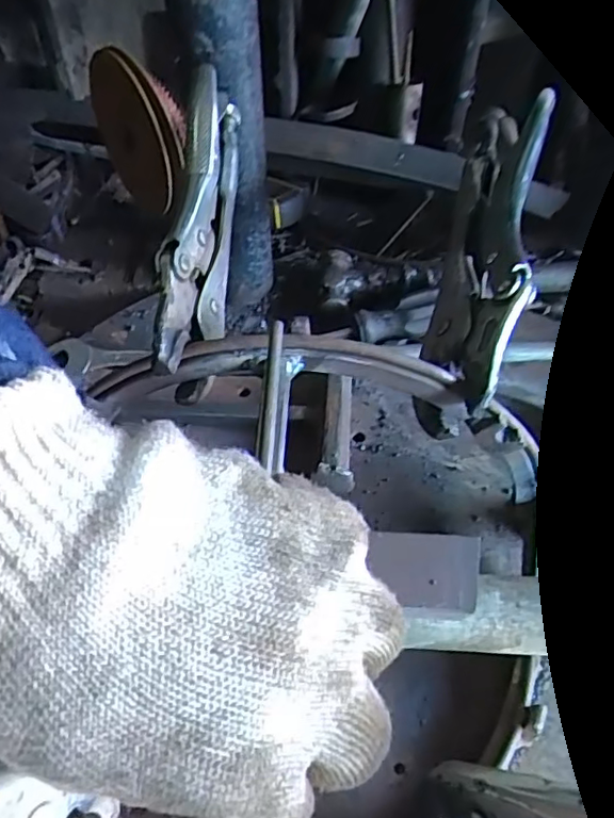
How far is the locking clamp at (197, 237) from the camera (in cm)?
30.9
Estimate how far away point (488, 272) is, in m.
0.311
